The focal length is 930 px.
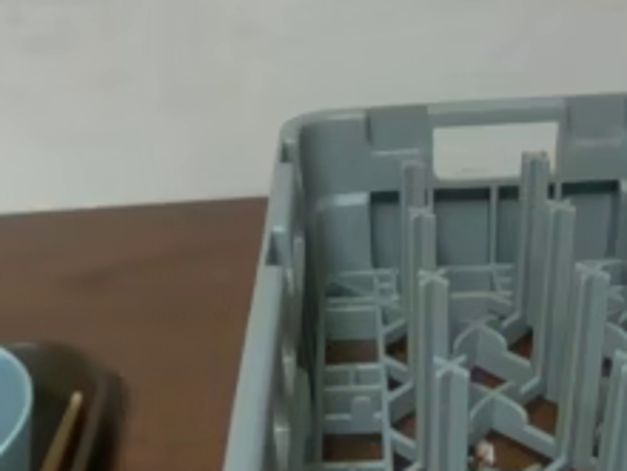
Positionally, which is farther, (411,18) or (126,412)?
(411,18)

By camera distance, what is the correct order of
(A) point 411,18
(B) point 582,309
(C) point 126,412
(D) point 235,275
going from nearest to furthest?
1. (B) point 582,309
2. (C) point 126,412
3. (D) point 235,275
4. (A) point 411,18

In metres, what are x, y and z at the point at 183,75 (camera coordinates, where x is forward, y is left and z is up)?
(0.588, 0.081, 0.098)

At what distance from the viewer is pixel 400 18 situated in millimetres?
575

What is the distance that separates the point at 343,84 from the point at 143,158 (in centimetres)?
13.8

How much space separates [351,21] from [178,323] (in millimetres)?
221

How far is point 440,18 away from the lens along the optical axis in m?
0.57

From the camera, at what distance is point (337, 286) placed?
45.9 centimetres

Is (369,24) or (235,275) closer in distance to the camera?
(235,275)

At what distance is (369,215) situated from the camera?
1.534ft

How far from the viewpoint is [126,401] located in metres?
0.42

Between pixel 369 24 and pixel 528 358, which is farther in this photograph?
pixel 369 24

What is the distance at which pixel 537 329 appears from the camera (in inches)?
15.55

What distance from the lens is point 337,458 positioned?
0.36 metres

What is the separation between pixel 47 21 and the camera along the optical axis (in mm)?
573

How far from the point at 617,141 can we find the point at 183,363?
23.3 centimetres

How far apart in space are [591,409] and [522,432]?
1.16 inches

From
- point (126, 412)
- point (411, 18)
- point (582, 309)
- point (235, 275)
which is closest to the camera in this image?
point (582, 309)

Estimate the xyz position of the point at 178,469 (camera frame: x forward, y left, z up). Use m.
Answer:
(0.369, 0.055, -0.096)

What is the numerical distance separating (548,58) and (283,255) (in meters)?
0.32

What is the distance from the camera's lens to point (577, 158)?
0.46 m

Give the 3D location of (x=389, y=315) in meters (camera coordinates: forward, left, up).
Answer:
(0.440, -0.036, -0.039)

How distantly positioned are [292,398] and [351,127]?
0.20 metres
